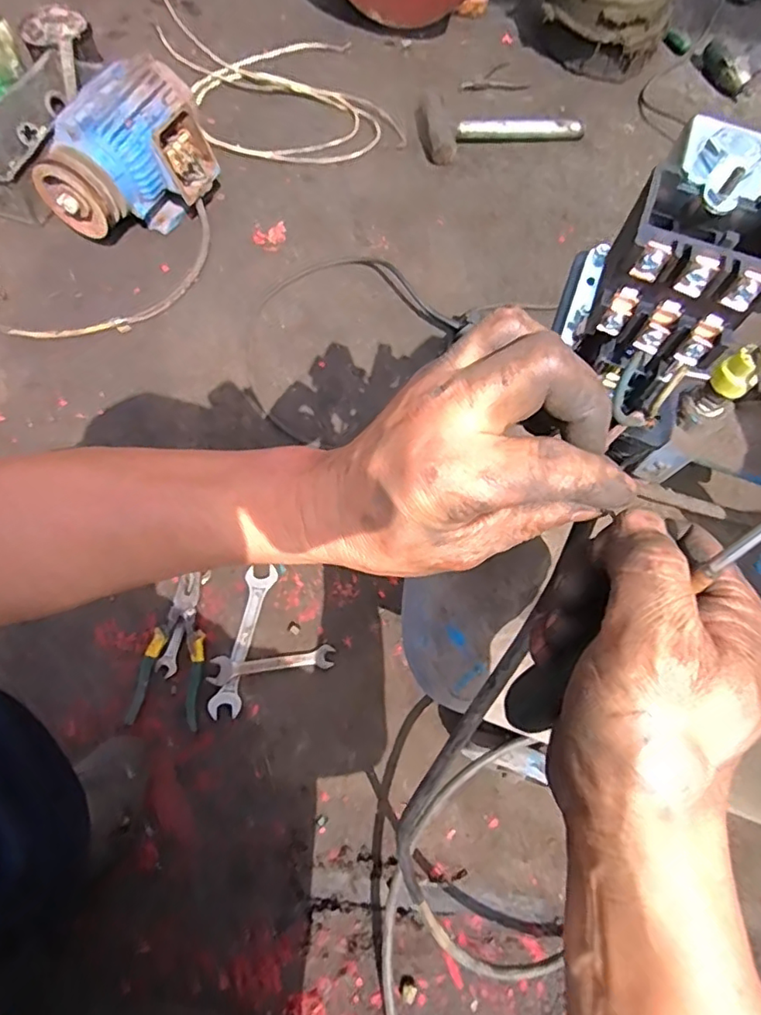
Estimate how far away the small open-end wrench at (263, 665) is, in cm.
68.7
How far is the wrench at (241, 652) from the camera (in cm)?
69.6
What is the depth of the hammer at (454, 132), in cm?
111.0
